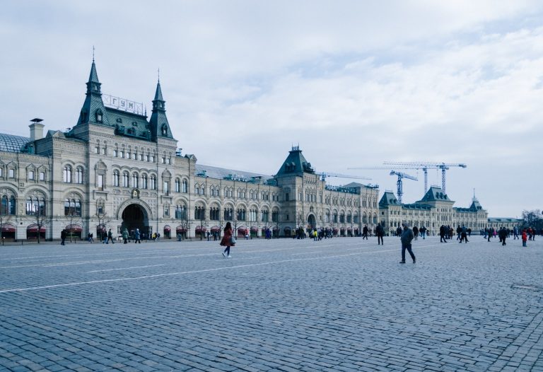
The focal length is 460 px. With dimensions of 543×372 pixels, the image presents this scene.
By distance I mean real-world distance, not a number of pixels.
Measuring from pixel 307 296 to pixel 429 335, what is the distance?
388 cm

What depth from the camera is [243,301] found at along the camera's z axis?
32.7 feet

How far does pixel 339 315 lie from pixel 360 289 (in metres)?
3.41

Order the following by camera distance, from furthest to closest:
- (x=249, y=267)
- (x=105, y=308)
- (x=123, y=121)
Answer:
(x=123, y=121), (x=249, y=267), (x=105, y=308)

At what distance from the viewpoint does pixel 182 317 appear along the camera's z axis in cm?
838

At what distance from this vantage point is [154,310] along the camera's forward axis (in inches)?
356

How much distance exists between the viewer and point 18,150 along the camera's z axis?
60562mm

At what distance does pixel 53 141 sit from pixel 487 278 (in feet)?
185

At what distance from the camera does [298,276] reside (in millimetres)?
14695

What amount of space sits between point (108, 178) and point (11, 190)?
1242 cm

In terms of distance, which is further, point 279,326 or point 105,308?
point 105,308

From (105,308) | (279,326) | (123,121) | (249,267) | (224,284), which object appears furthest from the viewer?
(123,121)

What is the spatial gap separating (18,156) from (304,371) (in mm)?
58623

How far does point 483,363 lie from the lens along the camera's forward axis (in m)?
5.82

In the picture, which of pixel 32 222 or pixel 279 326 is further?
pixel 32 222

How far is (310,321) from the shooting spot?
8.07 metres

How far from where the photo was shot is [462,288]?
12078 mm

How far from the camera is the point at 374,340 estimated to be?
22.6 feet

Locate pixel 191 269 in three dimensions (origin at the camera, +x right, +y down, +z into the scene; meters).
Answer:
(-2.97, 3.07, 16.89)

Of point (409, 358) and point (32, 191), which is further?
point (32, 191)

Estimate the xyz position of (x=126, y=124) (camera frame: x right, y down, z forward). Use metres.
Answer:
(-21.94, -9.23, 68.94)

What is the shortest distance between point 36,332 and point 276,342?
387cm

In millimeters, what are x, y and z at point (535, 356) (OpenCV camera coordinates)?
(3545, 2292, 6129)
